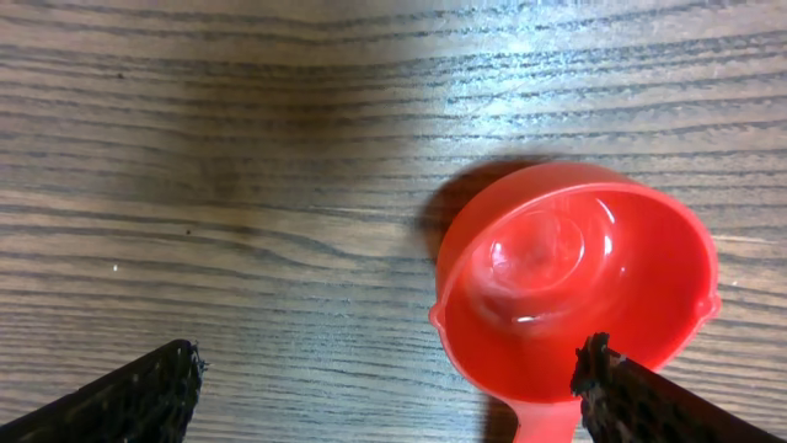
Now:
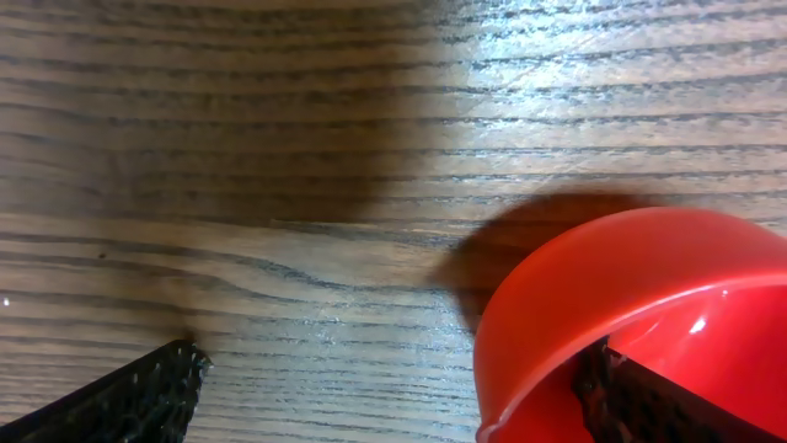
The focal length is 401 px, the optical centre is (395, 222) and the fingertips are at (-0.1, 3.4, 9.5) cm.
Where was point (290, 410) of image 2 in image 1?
[316, 359]
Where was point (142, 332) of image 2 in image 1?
[209, 293]
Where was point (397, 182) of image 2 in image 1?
[397, 179]
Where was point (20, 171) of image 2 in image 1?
[141, 172]
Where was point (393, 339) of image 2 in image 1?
[395, 299]
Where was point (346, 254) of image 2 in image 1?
[361, 231]
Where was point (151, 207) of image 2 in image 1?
[226, 197]
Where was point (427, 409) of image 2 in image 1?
[421, 359]
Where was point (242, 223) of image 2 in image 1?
[289, 208]
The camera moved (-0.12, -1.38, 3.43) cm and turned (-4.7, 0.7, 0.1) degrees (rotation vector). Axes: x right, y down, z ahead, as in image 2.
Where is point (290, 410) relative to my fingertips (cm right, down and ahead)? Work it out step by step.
In image 1: (316, 359)
Lens distortion: small
Without the rotation = (316, 359) rotated by (4.7, -0.7, -0.1) degrees = (313, 324)
Disparity in y = 324 - 410 = -86 px
Pixels from centre = 324 - 222 = 102 px
Depth = (focal length · move down - pixels from centre · move ahead) / disparity = (401 · (-1.38) - 102 · 3.43) / (-86) = (-553.38 - 349.86) / (-86) = -903.24 / (-86) = 10.5 cm
Right of the camera = (x - centre x) · depth / focal length = (290 - 395) · 10.5 / 401 = -2.7 cm
Down from the camera = (y - centre y) · depth / focal length = (410 - 222) · 10.5 / 401 = 4.9 cm
From the fingertips = (right, down, depth) - fingertips = (-2.7, 4.9, 10.5) - (-0.1, 3.4, 9.5) = (-2.6, 1.5, 1.0) cm
Would closing now pinch that exact spot? no
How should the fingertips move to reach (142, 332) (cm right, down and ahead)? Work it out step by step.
In image 1: (209, 293)
Lens distortion: small
Without the rotation = (209, 293) rotated by (4.7, -0.7, -0.1) degrees = (205, 260)
Disparity in y = 260 - 332 = -72 px
Pixels from centre = 260 - 222 = 38 px
Depth = (focal length · move down - pixels from centre · move ahead) / disparity = (401 · (-1.38) - 38 · 3.43) / (-72) = (-553.38 - 130.34) / (-72) = -683.72 / (-72) = 9.5 cm
Right of the camera = (x - centre x) · depth / focal length = (142 - 395) · 9.5 / 401 = -6.0 cm
Down from the camera = (y - centre y) · depth / focal length = (332 - 222) · 9.5 / 401 = 2.6 cm
From the fingertips = (right, down, depth) - fingertips = (-6.0, 2.6, 9.5) - (-0.1, 3.4, 9.5) = (-5.9, -0.8, 0.0) cm
Would closing now pinch that exact spot? no
